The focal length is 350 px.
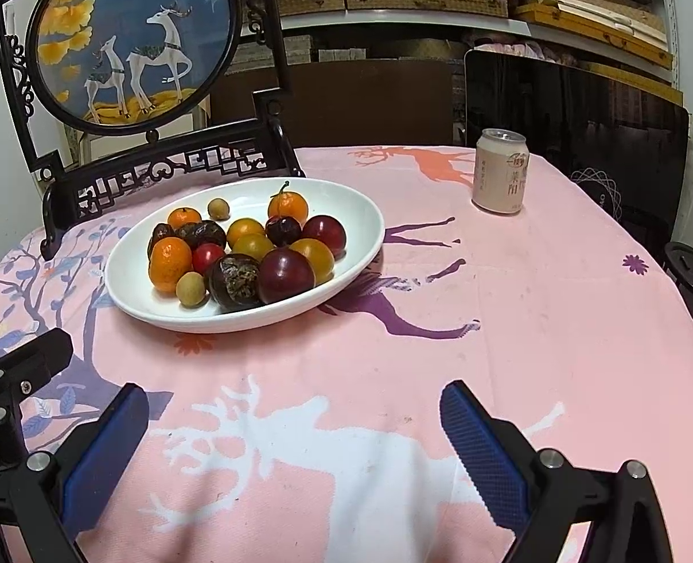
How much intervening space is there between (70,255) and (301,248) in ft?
1.112

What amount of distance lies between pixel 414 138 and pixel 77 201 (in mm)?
988

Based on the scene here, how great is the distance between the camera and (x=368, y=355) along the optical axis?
9.02 inches

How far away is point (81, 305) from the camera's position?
27.0 centimetres

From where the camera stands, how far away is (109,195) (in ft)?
1.395

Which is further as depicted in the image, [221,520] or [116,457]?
[221,520]

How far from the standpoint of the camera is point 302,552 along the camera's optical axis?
12.7 cm

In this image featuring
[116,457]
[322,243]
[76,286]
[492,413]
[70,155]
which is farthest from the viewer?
[70,155]

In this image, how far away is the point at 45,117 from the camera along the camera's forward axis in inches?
35.87

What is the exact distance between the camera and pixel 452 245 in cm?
32.6

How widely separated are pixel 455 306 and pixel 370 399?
0.103m

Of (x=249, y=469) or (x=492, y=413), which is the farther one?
(x=492, y=413)

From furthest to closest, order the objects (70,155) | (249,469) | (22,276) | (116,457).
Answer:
(70,155)
(22,276)
(249,469)
(116,457)

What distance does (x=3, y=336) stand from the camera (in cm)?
23.6

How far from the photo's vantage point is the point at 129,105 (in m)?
0.367

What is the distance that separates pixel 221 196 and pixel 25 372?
1.125ft

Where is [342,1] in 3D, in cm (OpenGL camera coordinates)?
(2.5, 87.8, -85.5)

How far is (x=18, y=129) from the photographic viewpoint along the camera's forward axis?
0.985 ft

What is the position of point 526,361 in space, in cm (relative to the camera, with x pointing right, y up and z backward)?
(12.3, -5.2, -21.2)

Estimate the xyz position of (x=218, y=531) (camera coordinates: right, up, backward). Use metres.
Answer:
(-0.058, -0.124, -0.133)

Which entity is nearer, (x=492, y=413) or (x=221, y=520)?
(x=221, y=520)

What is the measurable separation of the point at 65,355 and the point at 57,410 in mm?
121

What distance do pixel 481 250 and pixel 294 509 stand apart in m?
0.269
